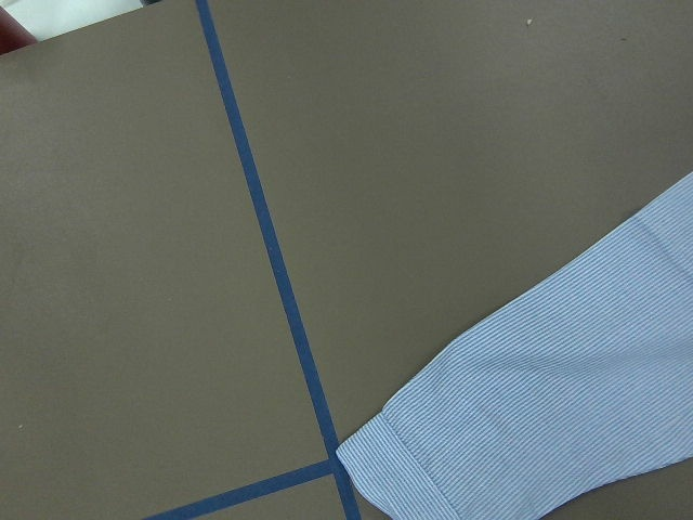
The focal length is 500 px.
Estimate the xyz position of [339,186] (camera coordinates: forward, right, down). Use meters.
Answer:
(0.391, -0.006, -0.059)

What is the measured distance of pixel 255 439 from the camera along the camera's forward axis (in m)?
0.362

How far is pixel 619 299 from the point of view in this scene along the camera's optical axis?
365 mm

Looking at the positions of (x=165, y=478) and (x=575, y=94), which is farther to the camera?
(x=575, y=94)

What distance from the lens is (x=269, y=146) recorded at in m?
0.400

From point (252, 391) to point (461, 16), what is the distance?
0.339m

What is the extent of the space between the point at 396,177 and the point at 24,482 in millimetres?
356

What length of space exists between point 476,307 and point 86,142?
336 millimetres

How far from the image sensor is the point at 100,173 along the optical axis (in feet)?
1.321

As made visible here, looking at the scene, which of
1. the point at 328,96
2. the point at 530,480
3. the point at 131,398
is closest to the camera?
the point at 530,480

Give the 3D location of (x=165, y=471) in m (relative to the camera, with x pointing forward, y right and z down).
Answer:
(0.361, -0.130, 0.150)

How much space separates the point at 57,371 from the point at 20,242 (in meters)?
0.108

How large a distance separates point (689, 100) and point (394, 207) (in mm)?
244

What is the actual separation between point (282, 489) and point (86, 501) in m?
0.142

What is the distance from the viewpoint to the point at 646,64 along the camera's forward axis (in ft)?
1.298

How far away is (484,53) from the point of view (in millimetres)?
404

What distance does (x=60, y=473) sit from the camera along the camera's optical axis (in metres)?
0.364

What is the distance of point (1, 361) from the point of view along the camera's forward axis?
0.380 metres

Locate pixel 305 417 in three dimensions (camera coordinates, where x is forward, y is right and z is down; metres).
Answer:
(0.362, -0.030, 0.111)

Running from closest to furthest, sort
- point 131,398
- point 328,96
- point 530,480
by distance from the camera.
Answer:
point 530,480 < point 131,398 < point 328,96

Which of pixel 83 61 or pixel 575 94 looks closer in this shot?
pixel 575 94

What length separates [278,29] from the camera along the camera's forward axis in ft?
1.368
